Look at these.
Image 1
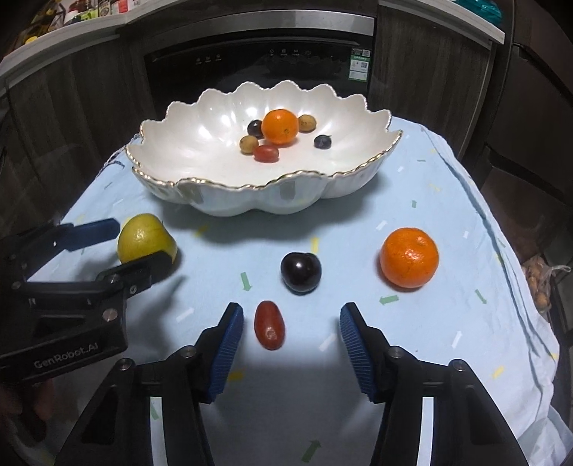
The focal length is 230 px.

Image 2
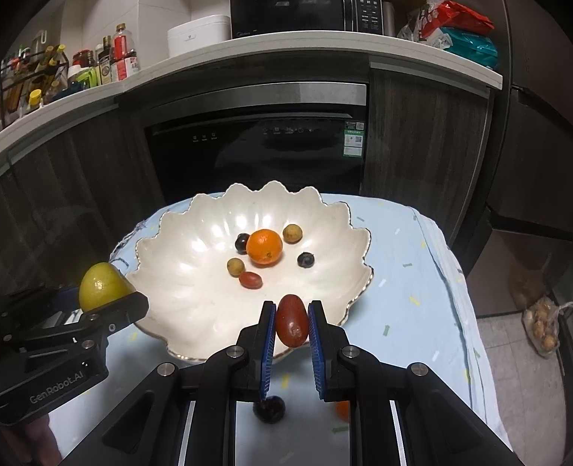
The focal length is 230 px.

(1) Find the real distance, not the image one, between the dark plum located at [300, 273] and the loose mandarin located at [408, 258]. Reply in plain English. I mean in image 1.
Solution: The distance of the dark plum located at [300, 273] from the loose mandarin located at [408, 258] is about 7.1 cm.
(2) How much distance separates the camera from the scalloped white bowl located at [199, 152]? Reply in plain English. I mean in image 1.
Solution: The scalloped white bowl located at [199, 152] sits 26.9 cm from the camera.
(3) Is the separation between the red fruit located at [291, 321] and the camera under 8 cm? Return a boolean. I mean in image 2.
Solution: False
